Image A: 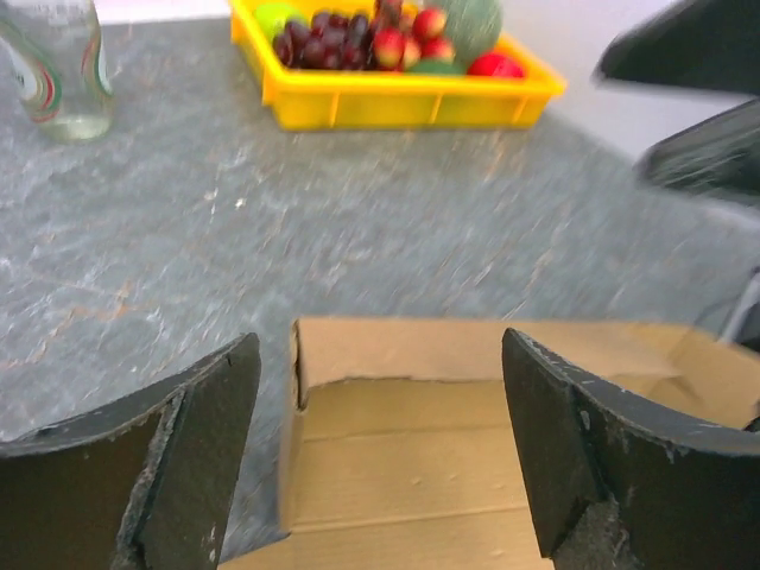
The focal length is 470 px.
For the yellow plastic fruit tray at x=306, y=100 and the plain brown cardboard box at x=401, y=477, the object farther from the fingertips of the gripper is the yellow plastic fruit tray.
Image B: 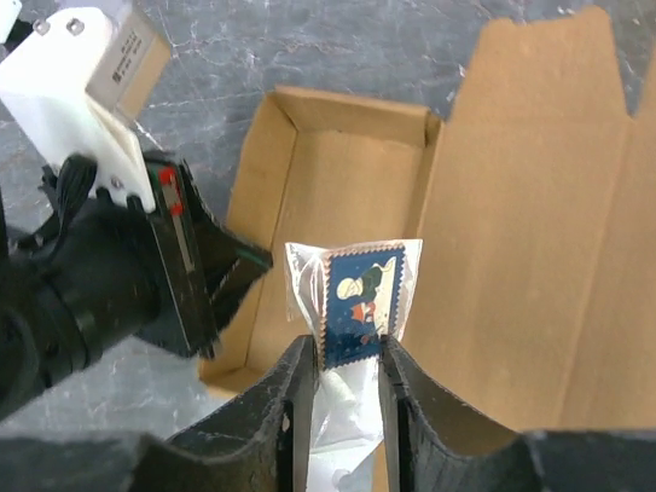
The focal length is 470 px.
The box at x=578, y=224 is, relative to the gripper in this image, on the right.
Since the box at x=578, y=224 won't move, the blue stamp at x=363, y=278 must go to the right in the image to meet it.
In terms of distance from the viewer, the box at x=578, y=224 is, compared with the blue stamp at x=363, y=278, farther.
